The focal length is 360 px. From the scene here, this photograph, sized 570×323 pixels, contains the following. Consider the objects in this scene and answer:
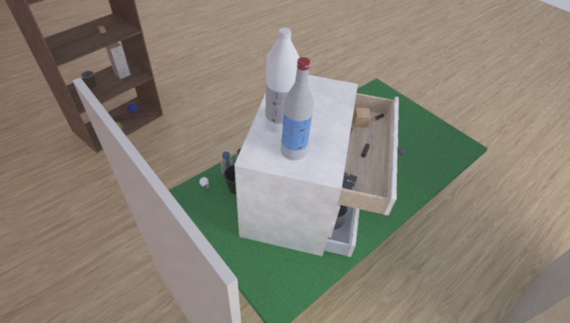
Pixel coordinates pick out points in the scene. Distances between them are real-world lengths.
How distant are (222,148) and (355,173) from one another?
1.419 m

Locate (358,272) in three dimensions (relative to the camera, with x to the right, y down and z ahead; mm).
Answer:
(379, 569, 1877)

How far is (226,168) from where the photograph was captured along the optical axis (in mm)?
1381

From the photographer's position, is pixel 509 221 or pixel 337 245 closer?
pixel 337 245

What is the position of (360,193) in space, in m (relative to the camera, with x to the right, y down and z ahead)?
(0.209, 0.088, 1.005)

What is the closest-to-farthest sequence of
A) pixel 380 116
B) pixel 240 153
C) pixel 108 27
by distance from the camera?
pixel 240 153 < pixel 380 116 < pixel 108 27

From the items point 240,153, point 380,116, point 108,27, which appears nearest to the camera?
point 240,153

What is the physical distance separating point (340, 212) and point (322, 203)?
1.124ft

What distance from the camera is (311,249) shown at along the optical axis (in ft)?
4.079

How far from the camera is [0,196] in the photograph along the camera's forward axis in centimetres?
205.3

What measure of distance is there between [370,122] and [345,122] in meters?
0.185

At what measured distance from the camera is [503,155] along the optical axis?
8.257 feet

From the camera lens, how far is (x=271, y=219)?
1.164 m

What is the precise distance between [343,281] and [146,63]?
68.76 inches

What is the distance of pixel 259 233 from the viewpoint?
4.090 ft

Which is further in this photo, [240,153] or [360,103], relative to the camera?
[360,103]

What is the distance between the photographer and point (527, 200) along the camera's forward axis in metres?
2.259

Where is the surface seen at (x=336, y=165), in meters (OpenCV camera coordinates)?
(0.146, 0.012, 1.032)

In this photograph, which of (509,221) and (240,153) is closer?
(240,153)

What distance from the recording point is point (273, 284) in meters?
1.183

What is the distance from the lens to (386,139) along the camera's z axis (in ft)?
4.005

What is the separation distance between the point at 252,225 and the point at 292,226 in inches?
5.57

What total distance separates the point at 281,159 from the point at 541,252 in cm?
180.9
